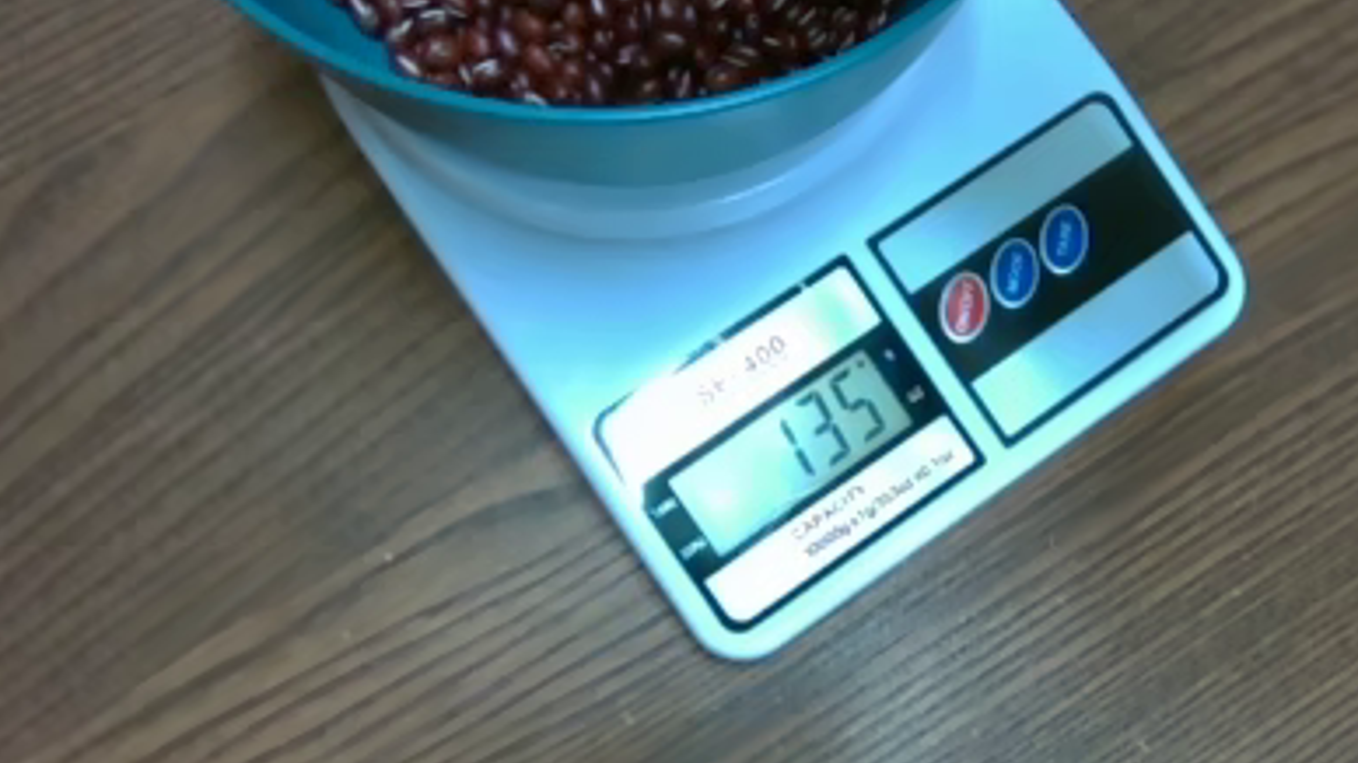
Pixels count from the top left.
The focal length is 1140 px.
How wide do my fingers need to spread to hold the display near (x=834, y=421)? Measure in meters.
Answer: 0.020 meters
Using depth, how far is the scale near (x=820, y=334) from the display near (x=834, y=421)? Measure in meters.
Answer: 0.019 meters
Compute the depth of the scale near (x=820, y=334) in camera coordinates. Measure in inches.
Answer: 9.8 inches
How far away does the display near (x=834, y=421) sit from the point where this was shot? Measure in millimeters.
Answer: 248 millimeters
